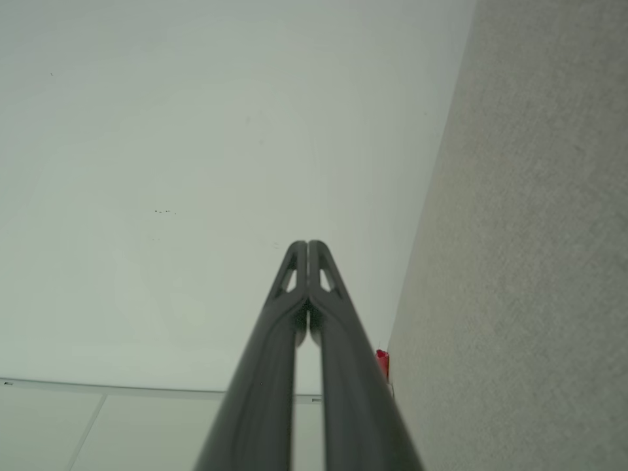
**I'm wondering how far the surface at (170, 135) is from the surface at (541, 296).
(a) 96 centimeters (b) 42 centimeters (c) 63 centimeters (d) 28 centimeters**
c

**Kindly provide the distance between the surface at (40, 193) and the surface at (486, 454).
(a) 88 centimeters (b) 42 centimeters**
a

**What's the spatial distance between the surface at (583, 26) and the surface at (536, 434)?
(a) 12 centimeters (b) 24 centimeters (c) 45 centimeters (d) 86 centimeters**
b

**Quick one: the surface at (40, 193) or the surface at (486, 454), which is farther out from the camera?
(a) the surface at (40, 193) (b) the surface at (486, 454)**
a

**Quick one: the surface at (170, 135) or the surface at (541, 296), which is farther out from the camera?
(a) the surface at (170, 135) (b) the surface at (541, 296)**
a

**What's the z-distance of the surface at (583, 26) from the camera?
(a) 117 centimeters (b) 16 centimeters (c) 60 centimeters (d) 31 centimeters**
b

